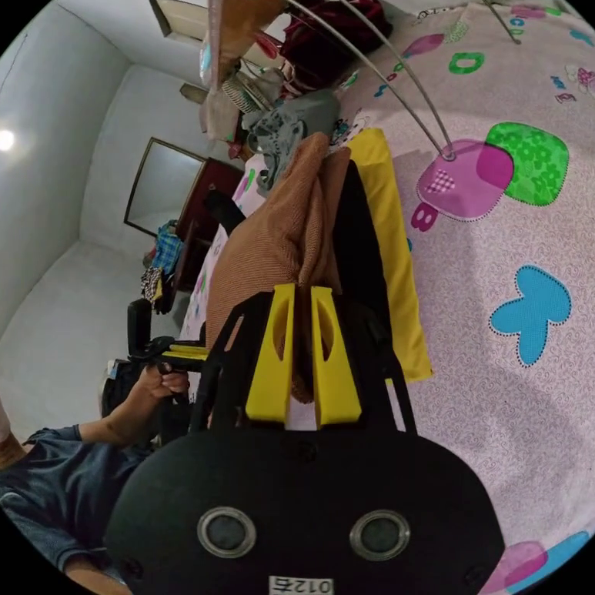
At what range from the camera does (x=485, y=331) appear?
21.9 centimetres

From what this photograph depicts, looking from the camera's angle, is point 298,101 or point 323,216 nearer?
point 323,216

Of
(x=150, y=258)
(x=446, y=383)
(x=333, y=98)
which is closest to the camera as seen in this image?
(x=446, y=383)

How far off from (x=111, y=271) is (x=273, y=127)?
4834 mm

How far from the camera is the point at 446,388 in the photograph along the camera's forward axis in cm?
24.6

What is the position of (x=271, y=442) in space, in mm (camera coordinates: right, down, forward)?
(-7, 38, 50)

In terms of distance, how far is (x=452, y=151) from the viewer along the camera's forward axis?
0.884 ft

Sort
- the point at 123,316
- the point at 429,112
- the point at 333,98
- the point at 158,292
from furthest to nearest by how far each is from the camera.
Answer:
the point at 123,316
the point at 158,292
the point at 333,98
the point at 429,112

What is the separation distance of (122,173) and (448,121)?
5.610 metres

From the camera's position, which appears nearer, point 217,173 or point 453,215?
point 453,215

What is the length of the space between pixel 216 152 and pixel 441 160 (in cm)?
463.6

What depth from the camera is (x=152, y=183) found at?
11.987 feet

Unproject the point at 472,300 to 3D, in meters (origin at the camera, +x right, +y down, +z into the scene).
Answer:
(0.239, 0.007, 0.240)

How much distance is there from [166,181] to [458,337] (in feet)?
17.121

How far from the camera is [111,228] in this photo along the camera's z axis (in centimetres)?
389.7

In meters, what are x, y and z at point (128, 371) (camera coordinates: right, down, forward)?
(-1.482, 0.664, 1.510)

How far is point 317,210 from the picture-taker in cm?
24.8

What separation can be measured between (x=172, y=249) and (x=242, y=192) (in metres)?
3.238

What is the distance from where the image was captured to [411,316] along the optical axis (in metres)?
0.242

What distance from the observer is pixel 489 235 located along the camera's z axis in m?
0.222

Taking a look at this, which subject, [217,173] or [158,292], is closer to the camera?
[158,292]

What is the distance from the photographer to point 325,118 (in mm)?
538

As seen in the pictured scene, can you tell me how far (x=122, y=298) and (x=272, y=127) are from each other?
4259 millimetres
